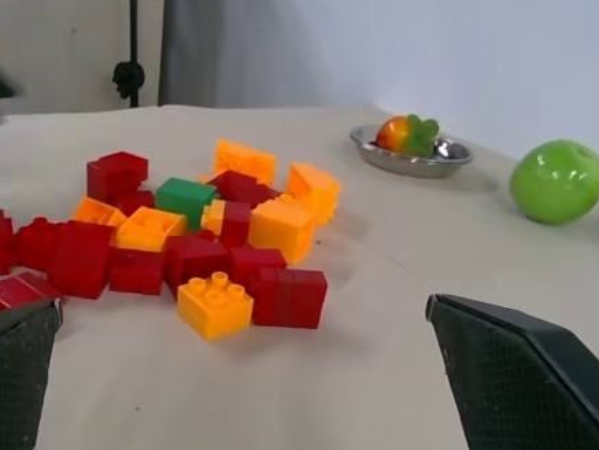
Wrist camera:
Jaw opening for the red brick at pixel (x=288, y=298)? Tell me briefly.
Just about 4.1 centimeters.
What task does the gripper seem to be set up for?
picking up or sorting toy bricks
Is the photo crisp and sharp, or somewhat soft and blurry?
somewhat soft and blurry
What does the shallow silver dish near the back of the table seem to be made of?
shiny metal
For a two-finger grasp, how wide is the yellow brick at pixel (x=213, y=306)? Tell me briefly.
Close to 3.9 centimeters.
